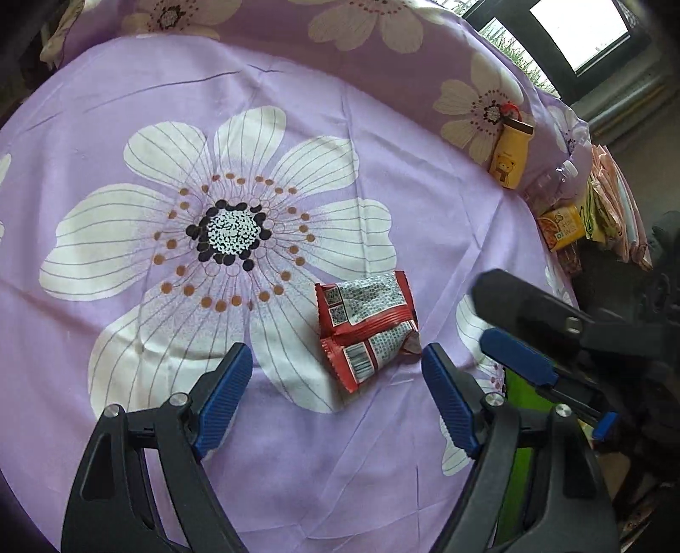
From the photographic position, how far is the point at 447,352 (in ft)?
0.62

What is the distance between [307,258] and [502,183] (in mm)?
453

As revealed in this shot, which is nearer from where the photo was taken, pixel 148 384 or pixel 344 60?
pixel 148 384

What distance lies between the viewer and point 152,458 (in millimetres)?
80

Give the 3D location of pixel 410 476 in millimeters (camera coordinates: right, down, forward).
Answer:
(48, 135, 136)

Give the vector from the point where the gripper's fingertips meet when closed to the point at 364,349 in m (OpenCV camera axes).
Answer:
(0.014, 0.005, 0.013)

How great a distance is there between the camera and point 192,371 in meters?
0.11

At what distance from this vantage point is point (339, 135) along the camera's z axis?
225mm

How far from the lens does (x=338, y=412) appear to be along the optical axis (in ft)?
0.44

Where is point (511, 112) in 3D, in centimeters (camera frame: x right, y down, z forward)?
(32.1, -31.1, 33.7)

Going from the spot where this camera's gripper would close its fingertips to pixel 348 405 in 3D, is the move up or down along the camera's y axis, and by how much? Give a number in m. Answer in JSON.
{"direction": "down", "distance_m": 0.039}

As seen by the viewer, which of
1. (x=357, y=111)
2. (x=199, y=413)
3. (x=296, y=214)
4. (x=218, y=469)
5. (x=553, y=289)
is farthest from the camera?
(x=553, y=289)

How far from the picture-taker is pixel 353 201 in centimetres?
20.1

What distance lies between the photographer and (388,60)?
29.3 centimetres

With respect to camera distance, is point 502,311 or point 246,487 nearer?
point 502,311

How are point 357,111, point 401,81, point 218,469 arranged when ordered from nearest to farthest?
point 218,469, point 357,111, point 401,81

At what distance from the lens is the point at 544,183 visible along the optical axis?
1.331ft

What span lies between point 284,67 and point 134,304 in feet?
1.01

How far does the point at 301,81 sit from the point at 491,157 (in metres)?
0.39

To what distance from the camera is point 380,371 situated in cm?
15.7

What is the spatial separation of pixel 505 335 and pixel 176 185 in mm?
233

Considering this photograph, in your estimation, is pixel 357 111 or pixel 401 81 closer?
pixel 357 111

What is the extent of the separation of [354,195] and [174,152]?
0.476 feet

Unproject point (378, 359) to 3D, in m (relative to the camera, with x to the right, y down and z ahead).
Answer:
(0.022, 0.046, 0.144)

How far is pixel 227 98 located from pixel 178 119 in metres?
0.05

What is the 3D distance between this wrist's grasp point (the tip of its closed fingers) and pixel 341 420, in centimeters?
4.7

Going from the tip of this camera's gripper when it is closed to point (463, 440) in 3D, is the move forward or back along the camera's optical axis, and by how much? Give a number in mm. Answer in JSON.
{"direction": "back", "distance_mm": 65}
